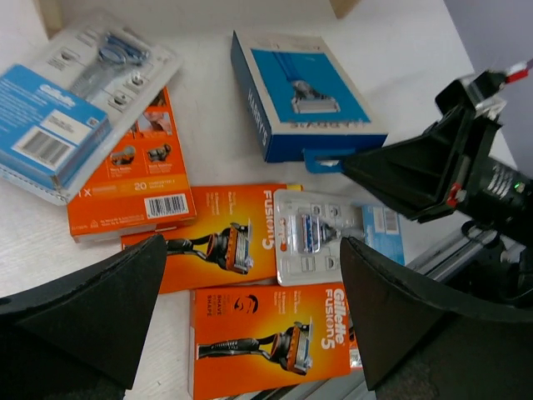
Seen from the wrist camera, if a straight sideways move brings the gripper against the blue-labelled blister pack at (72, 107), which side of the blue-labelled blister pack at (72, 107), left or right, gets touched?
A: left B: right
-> B
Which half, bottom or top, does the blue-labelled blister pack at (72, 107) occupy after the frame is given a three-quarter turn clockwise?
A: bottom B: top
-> A
